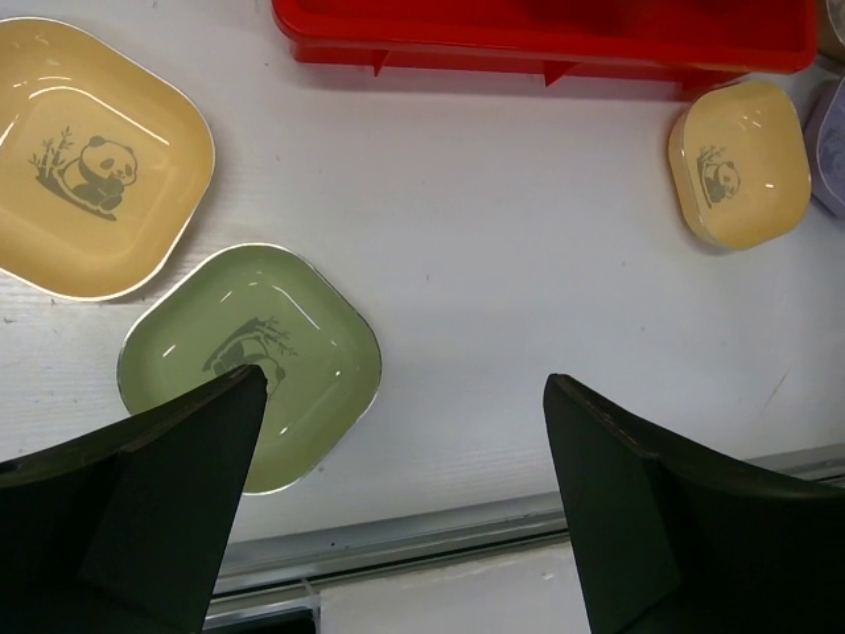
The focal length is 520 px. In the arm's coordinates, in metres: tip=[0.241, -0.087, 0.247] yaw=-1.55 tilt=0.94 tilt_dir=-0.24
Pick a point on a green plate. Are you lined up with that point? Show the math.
Green plate: pixel (254, 304)
Spot straight below the gripper: (305, 349)
Gap right in the image ≈ -0.035 m
Gap up in the image ≈ 0.031 m
Image right, in the arm's axes = (cos(yaw), sin(yaw)) = (cos(-1.55), sin(-1.55)) = (0.021, -1.000)
Image up, in the arm's axes = (-sin(yaw), cos(yaw)) = (1.000, 0.021)
Move = gap right × image right + gap up × image up = -0.035 × (0.021, -1.000) + 0.031 × (1.000, 0.021) = (0.030, 0.036) m
Target = tip + move = (0.241, -0.087) + (0.030, 0.036) = (0.271, -0.051) m
Distance to move = √(0.030² + 0.036²) = 0.047 m
Lined up (within 0.02 m)? 0.047 ≥ 0.02, so no
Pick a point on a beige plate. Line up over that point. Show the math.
Beige plate: pixel (107, 151)
Spot straight below the gripper: (305, 349)
Gap right in the image ≈ -0.126 m
Gap up in the image ≈ 0.128 m
Image right, in the arm's axes = (cos(yaw), sin(yaw)) = (cos(-1.55), sin(-1.55)) = (0.021, -1.000)
Image up, in the arm's axes = (-sin(yaw), cos(yaw)) = (1.000, 0.021)
Move = gap right × image right + gap up × image up = -0.126 × (0.021, -1.000) + 0.128 × (1.000, 0.021) = (0.125, 0.129) m
Target = tip + move = (0.241, -0.087) + (0.125, 0.129) = (0.366, 0.042) m
Distance to move = √(0.125² + 0.129²) = 0.180 m
Lined up before the move (within 0.02 m)? 0.180 ≥ 0.02, so no
